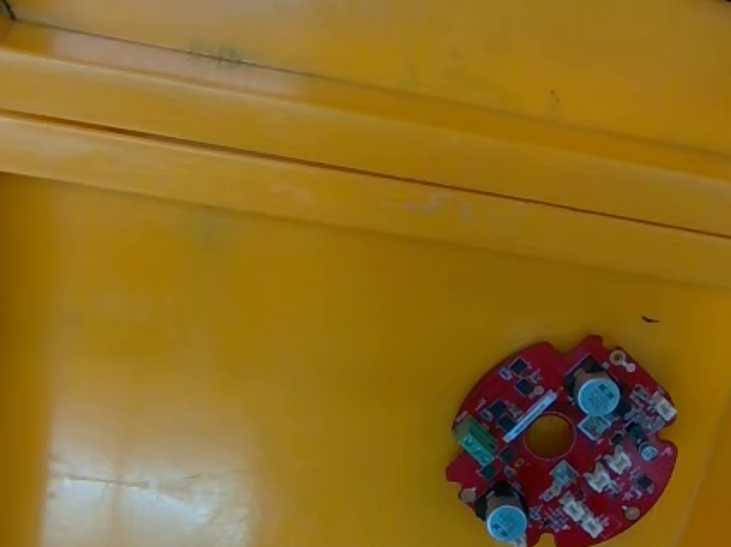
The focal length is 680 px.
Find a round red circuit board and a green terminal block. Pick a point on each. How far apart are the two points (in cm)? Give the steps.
Round red circuit board: at (613, 456), depth ≈ 27.4 cm
Green terminal block: at (479, 443), depth ≈ 26.2 cm
Offset in the image plane ≈ 5.7 cm
Depth offset = 27.4 − 26.2 = 1.2 cm
Total distance = √(offset in the image plane² + depth offset²) = √(5.7² + 1.2²) = 5.8 cm
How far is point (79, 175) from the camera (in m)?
0.177
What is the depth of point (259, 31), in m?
0.229
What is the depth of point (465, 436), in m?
0.264
